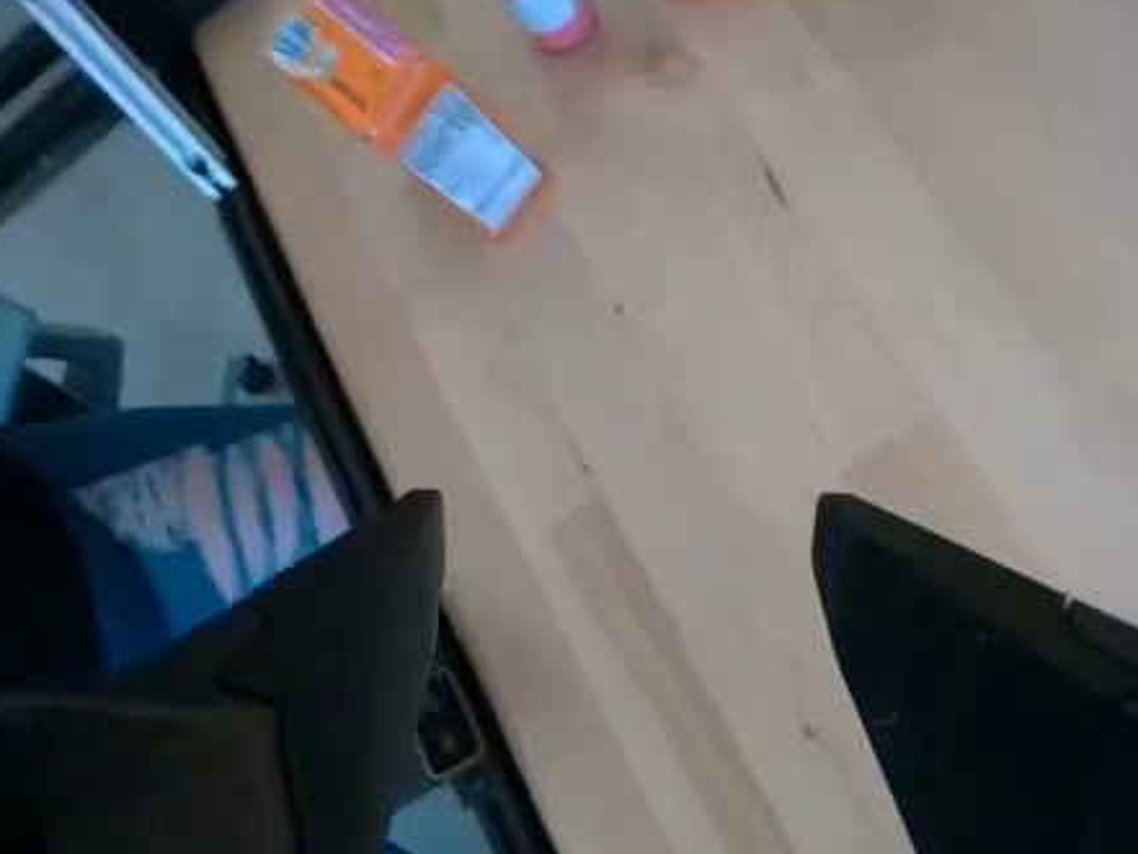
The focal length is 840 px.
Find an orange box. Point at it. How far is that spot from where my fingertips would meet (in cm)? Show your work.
Where the fingertips would meet: at (640, 531), depth ~ 10.9 cm
Orange box: at (388, 91), depth ~ 30.2 cm
Ahead = object depth - fingertip depth = 30.2 - 10.9 = 19.3 cm
Right of the fingertips ~ -7.2 cm
Down from the fingertips ~ -12.6 cm
Straight-line distance = sqrt(ahead**2 + right**2 + down**2) = sqrt(19.3**2 + (-7.2)**2 + (-12.6)**2) = 24.1 cm
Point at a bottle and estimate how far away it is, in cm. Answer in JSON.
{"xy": [538, 1], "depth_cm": 37.7}
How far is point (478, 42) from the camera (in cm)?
43.8
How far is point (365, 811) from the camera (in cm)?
7.7
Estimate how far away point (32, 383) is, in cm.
93.6
